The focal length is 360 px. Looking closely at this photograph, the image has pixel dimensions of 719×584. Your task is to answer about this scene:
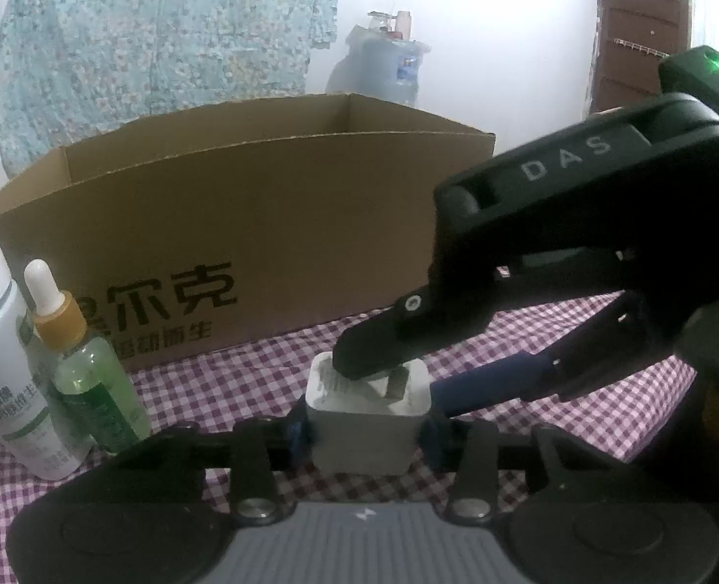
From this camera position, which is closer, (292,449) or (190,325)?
(292,449)

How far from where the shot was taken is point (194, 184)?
0.142 meters

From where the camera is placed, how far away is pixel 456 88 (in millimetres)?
1700

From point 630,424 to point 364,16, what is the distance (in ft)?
5.752

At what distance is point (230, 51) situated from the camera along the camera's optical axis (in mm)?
1151

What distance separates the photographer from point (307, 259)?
0.193 meters

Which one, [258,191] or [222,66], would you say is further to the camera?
[222,66]

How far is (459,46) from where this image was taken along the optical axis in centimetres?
155.4

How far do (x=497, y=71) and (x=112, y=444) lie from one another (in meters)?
2.306

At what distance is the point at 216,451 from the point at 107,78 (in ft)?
4.918

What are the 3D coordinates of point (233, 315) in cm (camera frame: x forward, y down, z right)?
(19.4, 1.2, -7.0)

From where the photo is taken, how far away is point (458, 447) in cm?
9.6

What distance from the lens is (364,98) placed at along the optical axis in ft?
1.109

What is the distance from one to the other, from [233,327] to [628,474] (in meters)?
0.195

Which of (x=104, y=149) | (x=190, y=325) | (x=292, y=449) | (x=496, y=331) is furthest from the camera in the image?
(x=104, y=149)

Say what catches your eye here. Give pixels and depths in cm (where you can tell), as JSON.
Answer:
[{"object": "green dropper bottle", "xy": [92, 374], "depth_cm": 11.2}, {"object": "white plug adapter", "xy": [368, 423], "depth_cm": 11.1}, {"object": "white tube", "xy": [0, 365]}]

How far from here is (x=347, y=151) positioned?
164 millimetres

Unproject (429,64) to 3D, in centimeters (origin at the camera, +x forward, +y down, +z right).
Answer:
(155.4, -115.5, 34.3)
